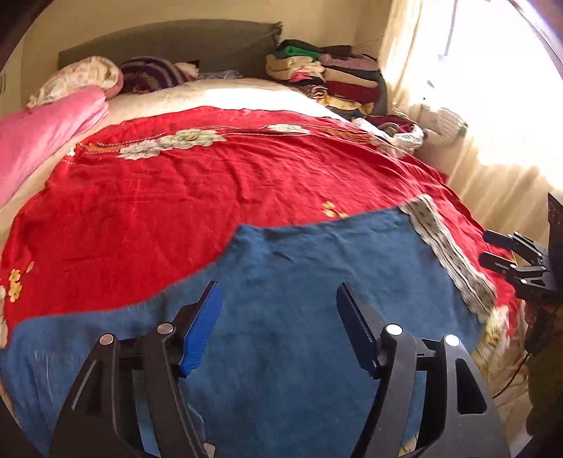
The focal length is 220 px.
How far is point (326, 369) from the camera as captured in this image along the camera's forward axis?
0.413ft

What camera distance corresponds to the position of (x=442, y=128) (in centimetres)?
112.0

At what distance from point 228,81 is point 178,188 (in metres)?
1.43

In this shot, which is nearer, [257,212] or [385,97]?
[257,212]

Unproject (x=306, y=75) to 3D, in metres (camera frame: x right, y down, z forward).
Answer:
(0.202, -1.170, 1.294)

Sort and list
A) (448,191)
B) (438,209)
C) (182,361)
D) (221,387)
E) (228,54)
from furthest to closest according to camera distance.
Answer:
(228,54)
(448,191)
(438,209)
(221,387)
(182,361)

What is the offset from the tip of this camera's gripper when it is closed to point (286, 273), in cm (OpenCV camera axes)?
(0.6, -0.1, 4.2)

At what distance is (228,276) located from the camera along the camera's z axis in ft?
0.52

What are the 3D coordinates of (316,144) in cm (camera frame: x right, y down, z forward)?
(7.7, -17.9, 41.2)

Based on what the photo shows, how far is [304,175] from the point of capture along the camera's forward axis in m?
0.32

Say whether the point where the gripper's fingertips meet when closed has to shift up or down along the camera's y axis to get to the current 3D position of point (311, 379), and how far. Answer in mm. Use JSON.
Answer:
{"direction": "down", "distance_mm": 65}

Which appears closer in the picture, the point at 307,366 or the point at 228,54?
the point at 307,366

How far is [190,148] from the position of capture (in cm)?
32.8

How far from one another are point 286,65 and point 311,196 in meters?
1.60

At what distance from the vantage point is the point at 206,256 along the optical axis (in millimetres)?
186

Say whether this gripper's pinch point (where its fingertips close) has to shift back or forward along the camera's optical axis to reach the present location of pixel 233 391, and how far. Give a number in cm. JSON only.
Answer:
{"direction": "back", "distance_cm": 2.6}

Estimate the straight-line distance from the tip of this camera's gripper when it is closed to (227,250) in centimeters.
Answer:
5.9

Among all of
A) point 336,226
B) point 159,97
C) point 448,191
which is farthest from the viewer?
point 159,97

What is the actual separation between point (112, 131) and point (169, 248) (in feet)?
1.47

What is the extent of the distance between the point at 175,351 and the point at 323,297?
0.402 ft

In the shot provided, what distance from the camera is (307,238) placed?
20.5 cm

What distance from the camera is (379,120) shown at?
1.42m

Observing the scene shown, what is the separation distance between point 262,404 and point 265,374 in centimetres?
2.1

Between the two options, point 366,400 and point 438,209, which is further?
point 438,209

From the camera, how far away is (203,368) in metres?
0.11

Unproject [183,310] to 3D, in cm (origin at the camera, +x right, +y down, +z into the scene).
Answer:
(-4.3, 3.5, 8.5)

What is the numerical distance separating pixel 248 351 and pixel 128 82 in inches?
63.49
